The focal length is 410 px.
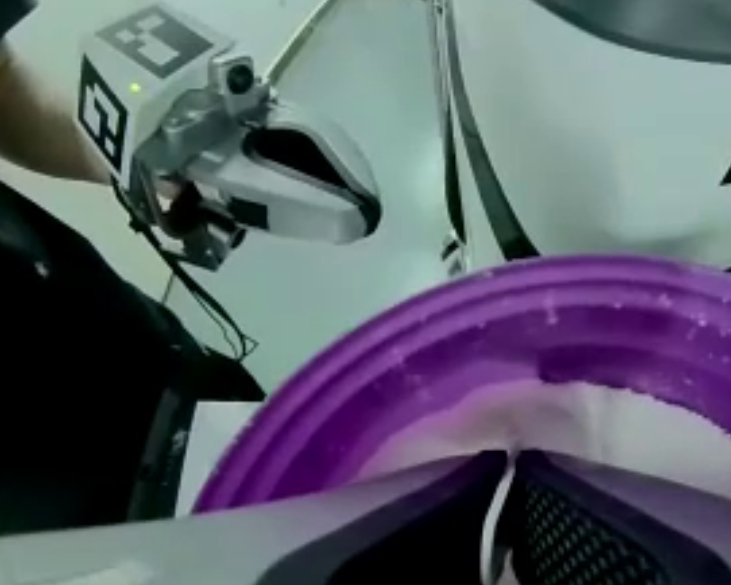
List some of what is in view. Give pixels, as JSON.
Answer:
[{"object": "thin white handle", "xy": [497, 505]}]

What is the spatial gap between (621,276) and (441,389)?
0.058m

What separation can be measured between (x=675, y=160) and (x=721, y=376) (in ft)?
0.858

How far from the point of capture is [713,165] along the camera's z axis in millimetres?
245

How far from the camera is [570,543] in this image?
0.071 meters

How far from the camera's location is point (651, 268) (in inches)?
3.01

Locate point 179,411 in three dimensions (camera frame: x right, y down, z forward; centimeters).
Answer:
(-15.0, 9.3, 33.4)

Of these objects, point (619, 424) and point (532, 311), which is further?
point (619, 424)

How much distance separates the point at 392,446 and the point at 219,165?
177 millimetres

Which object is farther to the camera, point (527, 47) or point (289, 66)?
point (289, 66)

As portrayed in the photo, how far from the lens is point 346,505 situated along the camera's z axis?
3.15 inches

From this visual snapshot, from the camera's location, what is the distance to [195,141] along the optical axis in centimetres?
22.9

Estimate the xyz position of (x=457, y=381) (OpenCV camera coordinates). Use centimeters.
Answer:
(2.4, 2.5, 10.9)

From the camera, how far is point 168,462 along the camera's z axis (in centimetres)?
31.6

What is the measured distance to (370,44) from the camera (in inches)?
104.19

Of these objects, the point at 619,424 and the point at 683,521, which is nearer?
the point at 683,521

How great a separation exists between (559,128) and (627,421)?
26.5 cm

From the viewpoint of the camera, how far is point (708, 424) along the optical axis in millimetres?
98
